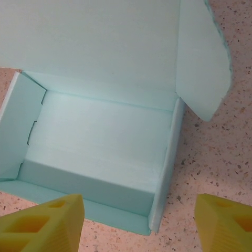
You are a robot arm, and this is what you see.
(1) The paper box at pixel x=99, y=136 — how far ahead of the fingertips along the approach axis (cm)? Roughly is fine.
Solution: About 11 cm along the axis.
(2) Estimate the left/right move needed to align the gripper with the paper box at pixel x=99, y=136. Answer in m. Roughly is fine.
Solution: 0.04 m to the left.
